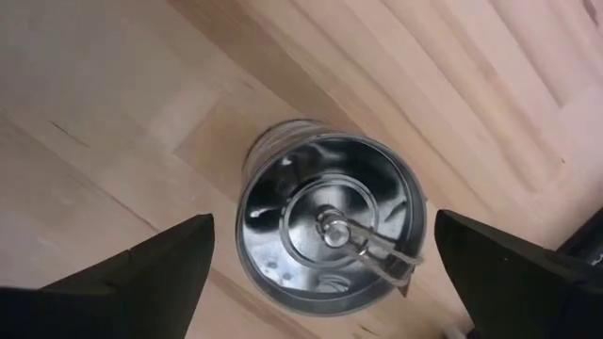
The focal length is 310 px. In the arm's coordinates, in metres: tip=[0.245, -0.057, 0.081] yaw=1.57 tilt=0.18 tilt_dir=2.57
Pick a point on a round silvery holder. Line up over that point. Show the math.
Round silvery holder: at (325, 226)
Where the gripper would land: (323, 213)
Gap right in the picture: about 0.000 m
Gap up in the picture: about -0.004 m
Picture right, in the arm's axes = (cos(yaw), sin(yaw)) = (cos(1.57), sin(1.57)) = (0.001, 1.000)
Picture up, in the arm's axes = (-sin(yaw), cos(yaw)) = (-1.000, 0.001)
Move = gap right * picture right + gap up * picture up = 0.000 * (0.001, 1.000) + (-0.004) * (-1.000, 0.001) = (0.004, 0.000) m
New position = tip + move = (0.245, -0.057) + (0.004, 0.000) = (0.249, -0.057) m
Distance to move = sqrt(0.004^2 + 0.000^2) = 0.004 m
Already lined up (within 0.02 m)? 0.004 < 0.02, so yes
